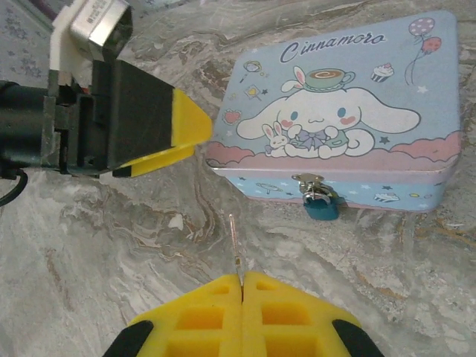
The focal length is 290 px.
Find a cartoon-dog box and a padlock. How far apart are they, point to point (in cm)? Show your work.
Cartoon-dog box: pixel (354, 107), depth ~ 20.0 cm
Padlock: pixel (320, 197), depth ~ 22.2 cm
Difference in the image plane ~ 6.6 cm
Depth difference = 22.2 - 20.0 = 2.2 cm
Straight-line distance = sqrt(difference in the image plane**2 + depth difference**2) = sqrt(6.6**2 + 2.2**2) = 7.0 cm
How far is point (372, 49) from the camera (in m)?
0.213
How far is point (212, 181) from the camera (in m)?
0.327
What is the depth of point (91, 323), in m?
0.315
